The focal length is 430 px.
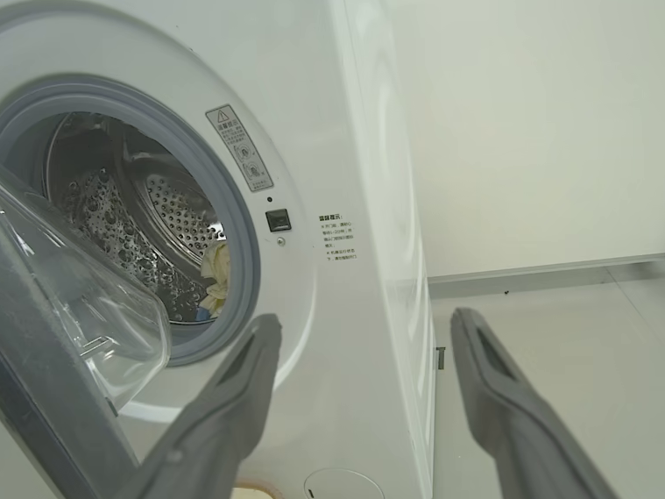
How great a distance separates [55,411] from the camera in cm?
21.5

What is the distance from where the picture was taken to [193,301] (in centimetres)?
68.4

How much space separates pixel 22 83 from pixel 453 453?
2.449 ft

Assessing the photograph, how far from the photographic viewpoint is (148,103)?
0.407 meters

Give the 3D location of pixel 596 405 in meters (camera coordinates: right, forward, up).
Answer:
(0.464, 0.711, -0.276)

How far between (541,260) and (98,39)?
966 millimetres

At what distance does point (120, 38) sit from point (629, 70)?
2.964 feet

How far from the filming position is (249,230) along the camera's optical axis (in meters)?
0.441

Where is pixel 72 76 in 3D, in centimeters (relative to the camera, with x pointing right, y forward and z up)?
(-24.1, 41.7, 16.0)

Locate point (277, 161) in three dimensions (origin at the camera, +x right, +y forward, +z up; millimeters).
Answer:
(-51, 403, 80)

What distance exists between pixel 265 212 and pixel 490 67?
0.670m

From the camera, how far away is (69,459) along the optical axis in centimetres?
22.0

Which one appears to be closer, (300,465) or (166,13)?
(166,13)

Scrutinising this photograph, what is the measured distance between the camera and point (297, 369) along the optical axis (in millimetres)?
479

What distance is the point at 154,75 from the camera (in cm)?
39.6

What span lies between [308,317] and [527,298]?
32.05 inches

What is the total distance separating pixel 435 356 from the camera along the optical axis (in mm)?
886

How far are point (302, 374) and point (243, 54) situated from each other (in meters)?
0.324

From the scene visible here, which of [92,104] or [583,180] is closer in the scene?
[92,104]

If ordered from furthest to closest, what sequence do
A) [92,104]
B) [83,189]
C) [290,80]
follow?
1. [83,189]
2. [92,104]
3. [290,80]

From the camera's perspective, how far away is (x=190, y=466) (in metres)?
0.067

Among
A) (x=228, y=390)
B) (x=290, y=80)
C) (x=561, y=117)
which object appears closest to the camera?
(x=228, y=390)
